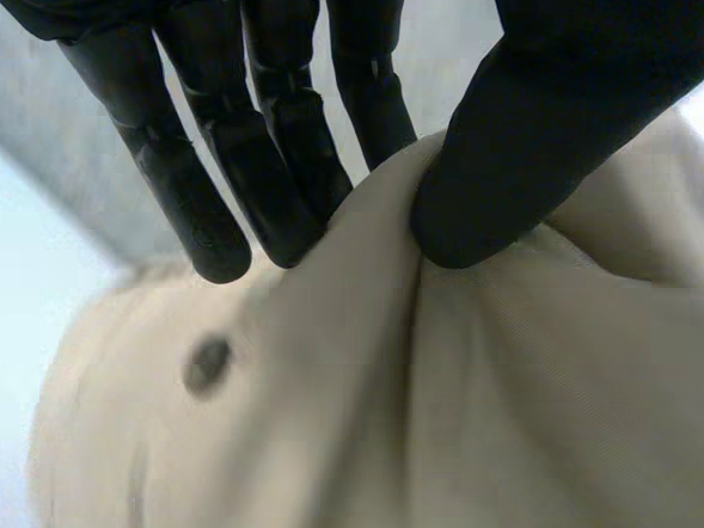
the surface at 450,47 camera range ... 57 cm
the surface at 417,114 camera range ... 58 cm
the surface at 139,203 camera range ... 56 cm
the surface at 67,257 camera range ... 52 cm
